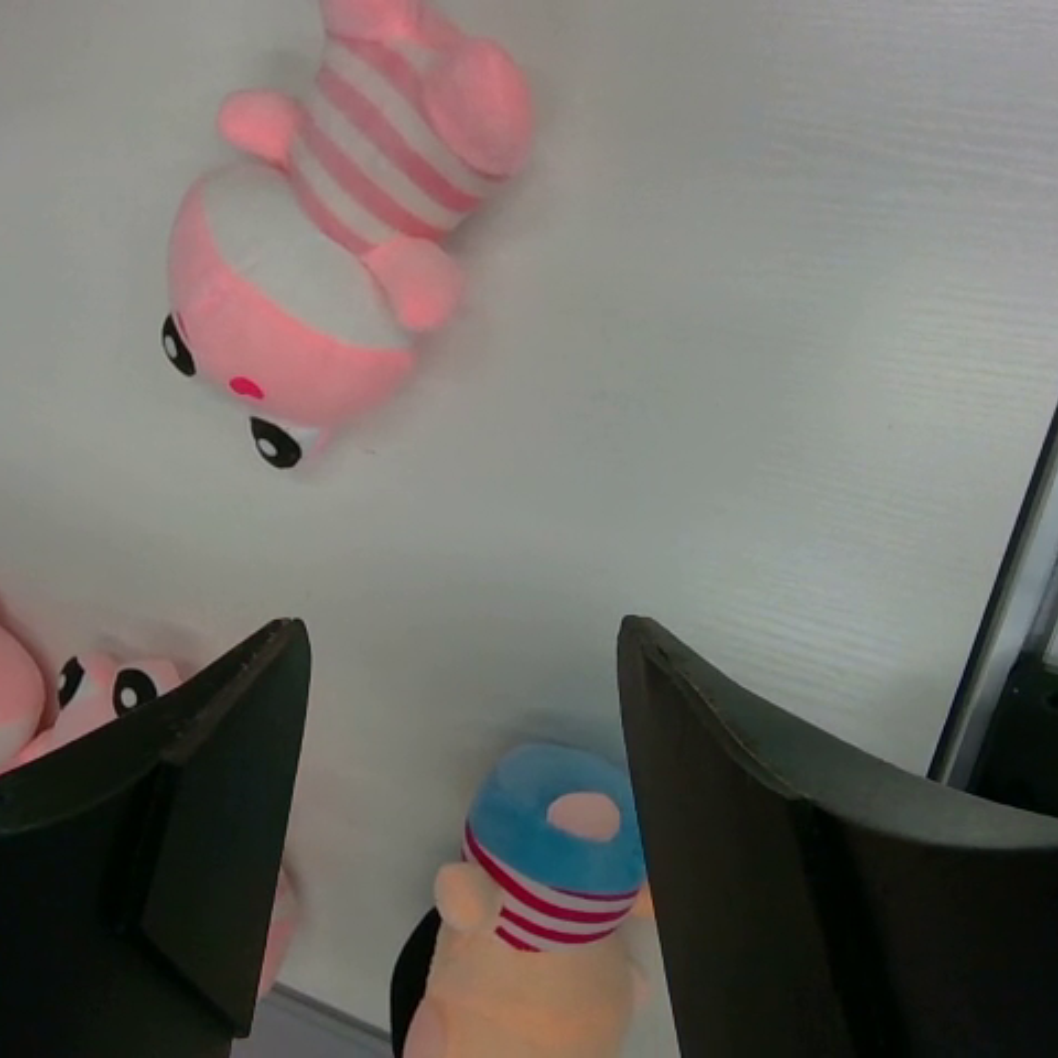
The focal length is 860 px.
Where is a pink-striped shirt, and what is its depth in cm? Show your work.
Pixel: (378, 177)
Opposite edges: (326, 42), (424, 237)
Apparent size = √((424 − 326)² + (237 − 42)²) = 218 px
Physical size ≈ 8.1 cm
Distance from the camera = focal length × physical size / apparent size = 860 × 8.1 / 218 = 32.0 cm
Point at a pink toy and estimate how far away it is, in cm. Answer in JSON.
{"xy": [314, 274], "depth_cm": 32.6}
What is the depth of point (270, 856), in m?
0.12
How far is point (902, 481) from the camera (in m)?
0.34
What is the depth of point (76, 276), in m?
0.46
